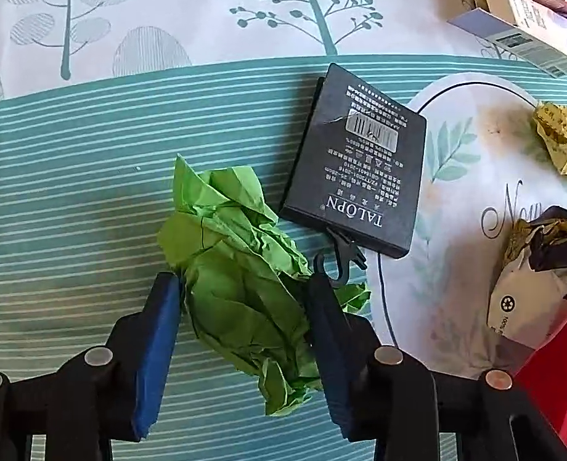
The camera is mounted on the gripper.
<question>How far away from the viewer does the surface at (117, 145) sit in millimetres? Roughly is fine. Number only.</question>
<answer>144</answer>
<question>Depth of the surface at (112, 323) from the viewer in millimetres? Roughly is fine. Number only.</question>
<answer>138</answer>
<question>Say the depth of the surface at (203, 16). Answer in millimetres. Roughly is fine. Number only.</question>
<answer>157</answer>
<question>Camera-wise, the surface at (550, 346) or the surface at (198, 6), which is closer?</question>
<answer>surface at (550, 346)</answer>
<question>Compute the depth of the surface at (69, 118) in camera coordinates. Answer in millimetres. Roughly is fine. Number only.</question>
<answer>139</answer>
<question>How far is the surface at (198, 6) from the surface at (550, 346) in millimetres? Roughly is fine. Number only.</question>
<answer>229</answer>
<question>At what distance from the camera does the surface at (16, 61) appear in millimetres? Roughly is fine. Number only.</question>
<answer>134</answer>
